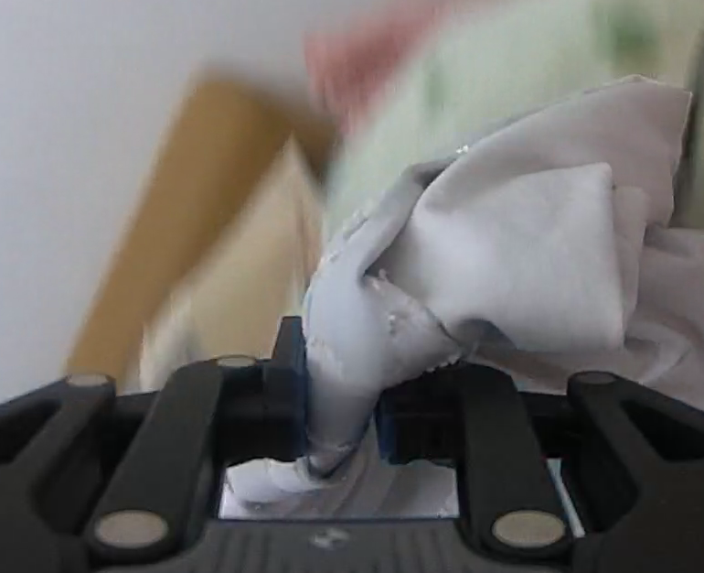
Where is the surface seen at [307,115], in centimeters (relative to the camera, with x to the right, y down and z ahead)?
(-7.8, -30.1, 117.4)

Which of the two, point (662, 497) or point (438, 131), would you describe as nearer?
point (662, 497)

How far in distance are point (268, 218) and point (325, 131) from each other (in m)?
0.305

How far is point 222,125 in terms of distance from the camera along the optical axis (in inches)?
43.27

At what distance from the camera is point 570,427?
0.298 ft

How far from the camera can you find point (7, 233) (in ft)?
3.804

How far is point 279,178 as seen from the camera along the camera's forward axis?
39.63 inches

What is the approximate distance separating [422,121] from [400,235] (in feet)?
1.100

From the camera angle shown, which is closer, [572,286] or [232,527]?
[232,527]

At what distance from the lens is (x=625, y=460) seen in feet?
0.234

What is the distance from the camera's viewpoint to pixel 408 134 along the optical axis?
0.433m

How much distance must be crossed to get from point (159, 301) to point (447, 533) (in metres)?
1.115

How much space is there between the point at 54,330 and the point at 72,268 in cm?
14.3

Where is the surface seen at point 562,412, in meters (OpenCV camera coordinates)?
(0.030, 0.019, 0.093)

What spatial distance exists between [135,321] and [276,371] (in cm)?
109.7

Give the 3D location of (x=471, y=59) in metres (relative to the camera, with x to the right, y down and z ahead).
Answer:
(0.078, -0.145, 0.418)

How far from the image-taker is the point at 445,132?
0.403 m

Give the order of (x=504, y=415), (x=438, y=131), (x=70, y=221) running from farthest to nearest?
(x=70, y=221) → (x=438, y=131) → (x=504, y=415)

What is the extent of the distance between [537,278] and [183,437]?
0.056 metres

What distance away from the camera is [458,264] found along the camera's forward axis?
0.340 feet

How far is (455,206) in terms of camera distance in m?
0.107

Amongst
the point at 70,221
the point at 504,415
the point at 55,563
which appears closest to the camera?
the point at 55,563
